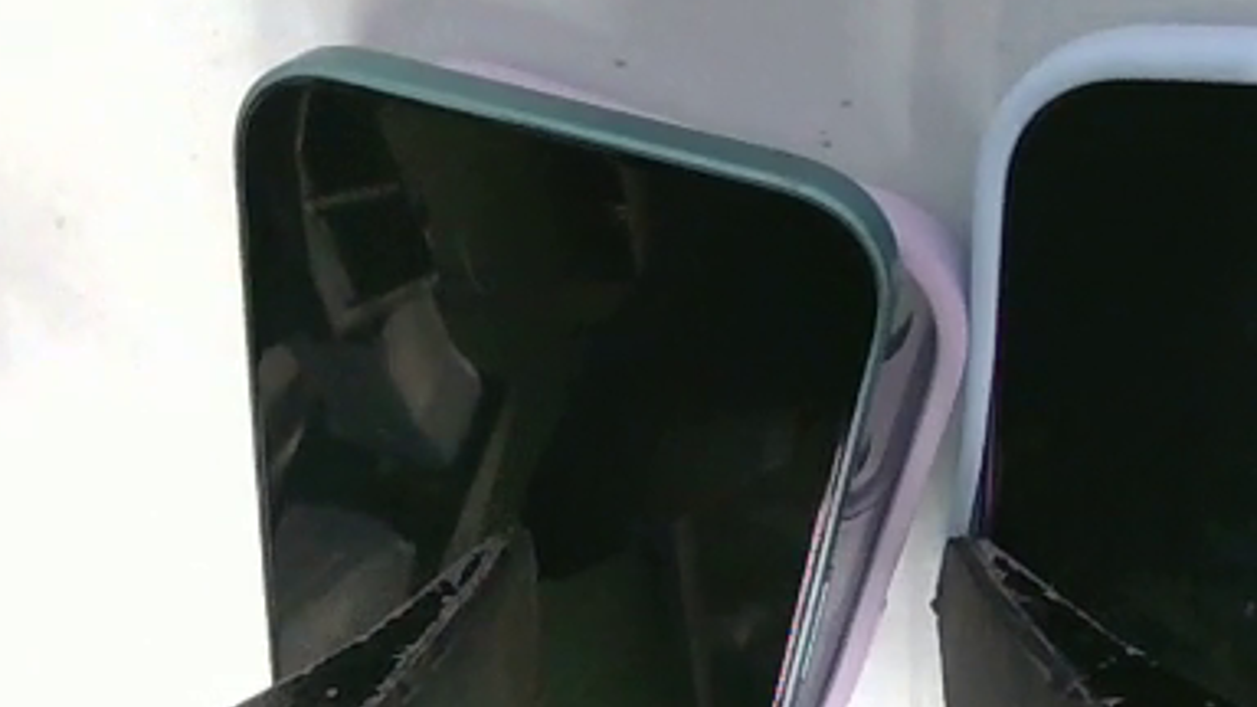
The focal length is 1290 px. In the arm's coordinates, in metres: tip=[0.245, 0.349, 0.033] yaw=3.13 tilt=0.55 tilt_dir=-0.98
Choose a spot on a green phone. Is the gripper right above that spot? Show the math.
Green phone: pixel (545, 446)
Where the gripper would land: (737, 565)
Offset right in the image ≈ -0.022 m
Offset up in the image ≈ 0.014 m
Image right, in the arm's axes = (cos(yaw), sin(yaw)) = (cos(3.13), sin(3.13)) = (-1.000, 0.012)
Image up, in the arm's axes = (-sin(yaw), cos(yaw)) = (-0.012, -1.000)
Move = offset right · image right + offset up · image up = -0.022 · (-1.000, 0.012) + 0.014 · (-0.012, -1.000) = (0.022, -0.014) m
New position = tip + move = (0.245, 0.349) + (0.022, -0.014) = (0.267, 0.335) m
Distance to move = √(0.022² + (-0.014)²) = 0.026 m
Lined up (within 0.02 m)? 0.026 ≥ 0.02, so no
